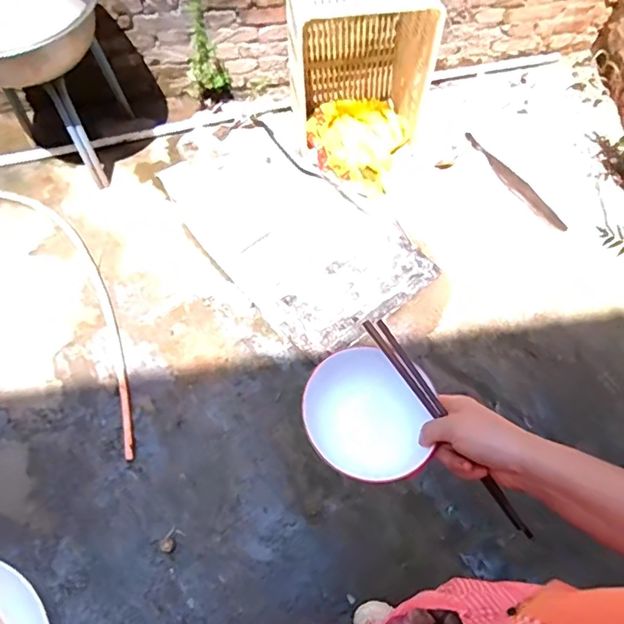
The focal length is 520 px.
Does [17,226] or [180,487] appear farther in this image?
[17,226]

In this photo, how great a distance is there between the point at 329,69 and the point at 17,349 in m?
1.328

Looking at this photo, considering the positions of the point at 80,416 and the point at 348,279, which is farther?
the point at 348,279

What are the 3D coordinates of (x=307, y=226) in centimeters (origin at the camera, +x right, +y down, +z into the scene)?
(-1.3, -27.5, 165.2)

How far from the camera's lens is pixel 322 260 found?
161.2cm

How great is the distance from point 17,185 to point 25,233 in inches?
7.77

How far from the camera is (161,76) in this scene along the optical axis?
71.52 inches

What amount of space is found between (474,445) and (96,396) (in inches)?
47.07

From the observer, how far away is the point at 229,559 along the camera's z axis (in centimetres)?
123.6

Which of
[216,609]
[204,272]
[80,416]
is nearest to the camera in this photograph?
[216,609]

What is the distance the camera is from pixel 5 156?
1751mm

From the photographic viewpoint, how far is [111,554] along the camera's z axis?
1.225 meters

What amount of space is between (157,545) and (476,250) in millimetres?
1345

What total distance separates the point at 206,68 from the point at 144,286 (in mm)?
763

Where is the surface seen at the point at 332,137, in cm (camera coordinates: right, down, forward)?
(7.0, -58.3, 172.7)

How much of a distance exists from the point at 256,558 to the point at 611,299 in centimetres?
133.9

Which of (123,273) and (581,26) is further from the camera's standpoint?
(581,26)

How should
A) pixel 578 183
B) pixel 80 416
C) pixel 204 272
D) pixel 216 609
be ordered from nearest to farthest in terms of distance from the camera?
pixel 216 609
pixel 80 416
pixel 204 272
pixel 578 183

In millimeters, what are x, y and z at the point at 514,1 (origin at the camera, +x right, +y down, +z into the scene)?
(666, -1025, 1703)

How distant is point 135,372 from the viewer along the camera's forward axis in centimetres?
143.6

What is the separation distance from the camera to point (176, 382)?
1.431 metres

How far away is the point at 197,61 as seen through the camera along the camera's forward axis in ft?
5.562

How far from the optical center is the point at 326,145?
171.8 cm
